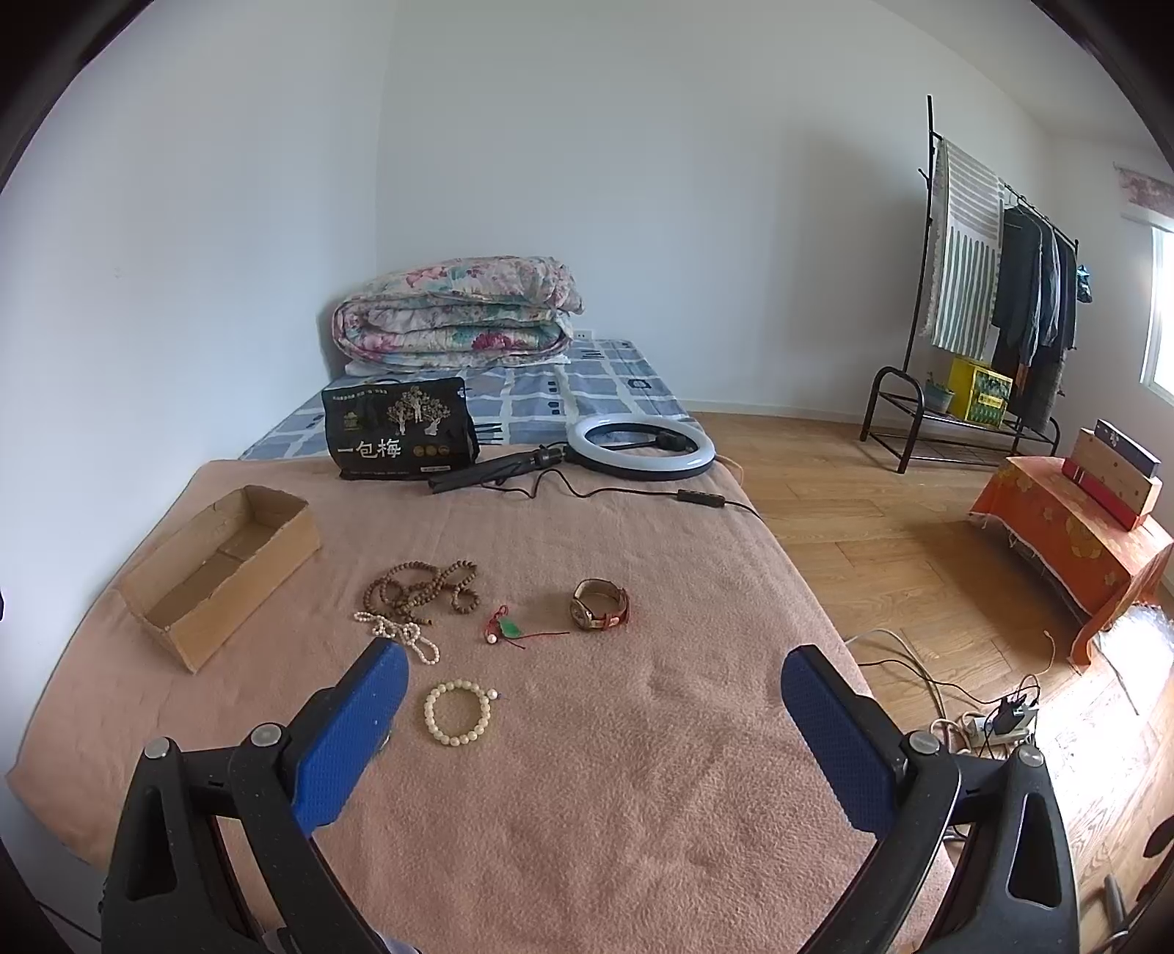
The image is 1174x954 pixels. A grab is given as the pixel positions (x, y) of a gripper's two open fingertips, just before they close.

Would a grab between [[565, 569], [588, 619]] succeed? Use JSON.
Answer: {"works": false, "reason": "finger_hits_object"}

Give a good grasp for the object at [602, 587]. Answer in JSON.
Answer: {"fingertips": [[559, 604], [636, 610]]}

